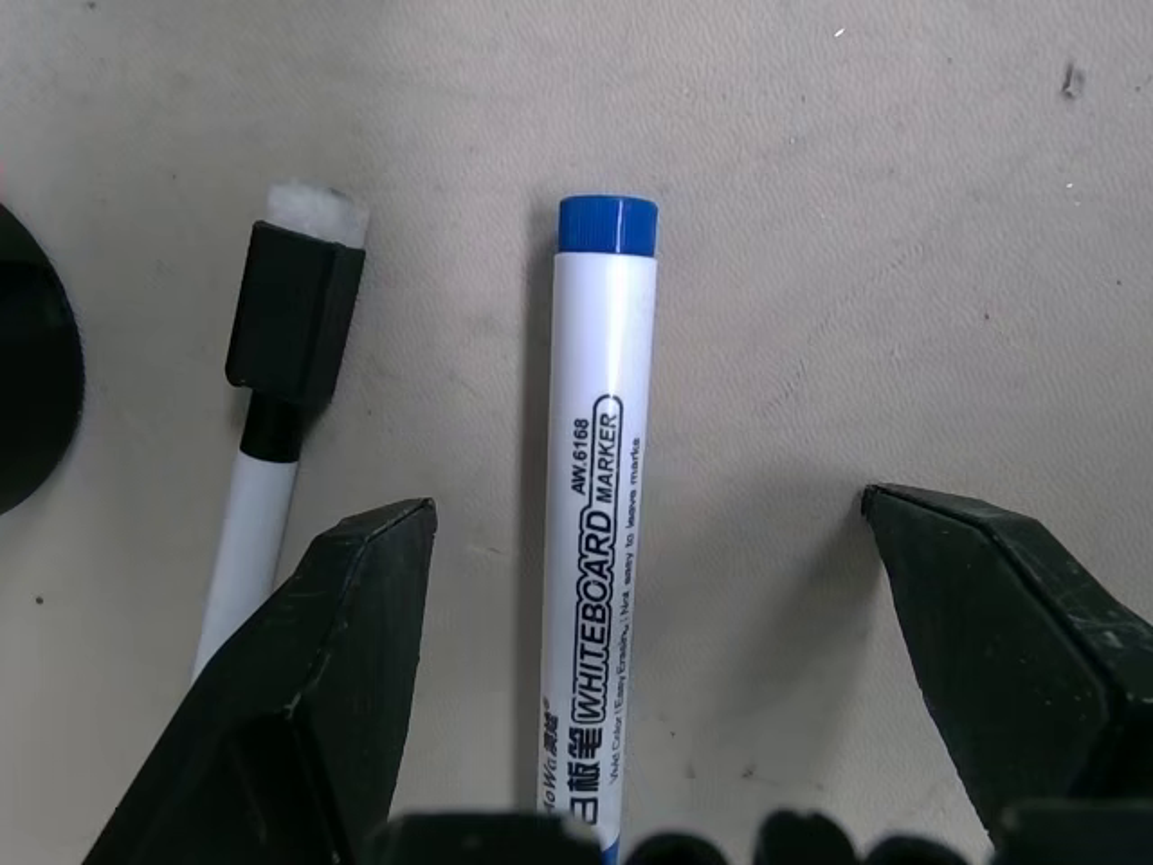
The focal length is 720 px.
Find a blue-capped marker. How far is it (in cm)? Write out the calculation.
Pixel: (586, 541)
Opposite edges: (545, 527), (639, 530)
Size in the image = sqrt((639 - 545)**2 + (530 - 527)**2) = 94 px
Physical size ~ 1.3 cm
Distance from the camera = focal length * physical size / size in the image = 720 * 1.3 / 94 = 10.0 cm
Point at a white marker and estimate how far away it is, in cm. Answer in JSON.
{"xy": [271, 449], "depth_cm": 10.7}
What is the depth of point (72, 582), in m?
0.124
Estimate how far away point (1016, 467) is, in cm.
10.7
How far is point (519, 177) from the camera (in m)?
0.103
